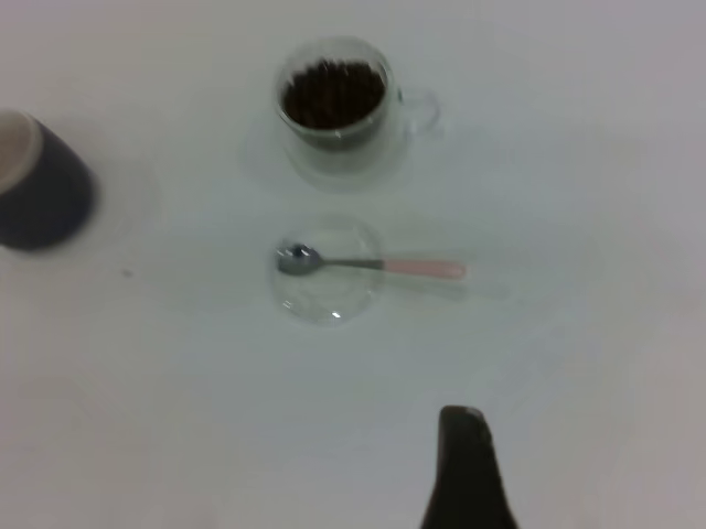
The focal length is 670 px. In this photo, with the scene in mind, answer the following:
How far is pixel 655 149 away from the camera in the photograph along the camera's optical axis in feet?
1.715

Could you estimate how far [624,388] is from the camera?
45.0 cm

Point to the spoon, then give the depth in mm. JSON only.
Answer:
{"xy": [375, 265], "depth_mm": 512}

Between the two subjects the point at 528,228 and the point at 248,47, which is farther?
the point at 248,47

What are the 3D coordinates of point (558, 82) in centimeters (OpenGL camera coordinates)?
(17.6, 15.7, -56.1)

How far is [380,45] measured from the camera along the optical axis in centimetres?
60.1

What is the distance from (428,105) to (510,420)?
0.271m

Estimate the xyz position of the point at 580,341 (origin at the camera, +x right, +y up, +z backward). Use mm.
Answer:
(162, -49, -467)

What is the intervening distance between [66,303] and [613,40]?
0.498 metres

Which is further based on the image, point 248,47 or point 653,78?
point 248,47

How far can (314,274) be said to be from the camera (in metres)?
0.515

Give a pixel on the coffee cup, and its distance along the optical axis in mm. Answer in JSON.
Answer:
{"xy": [334, 105], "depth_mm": 509}

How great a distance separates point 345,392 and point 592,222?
8.81 inches

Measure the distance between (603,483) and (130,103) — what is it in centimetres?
49.4

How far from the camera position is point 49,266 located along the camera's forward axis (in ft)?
1.799

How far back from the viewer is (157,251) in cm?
54.1

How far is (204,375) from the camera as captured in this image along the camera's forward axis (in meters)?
0.491

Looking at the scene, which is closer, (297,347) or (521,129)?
(297,347)

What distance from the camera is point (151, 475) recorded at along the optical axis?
46.5 centimetres
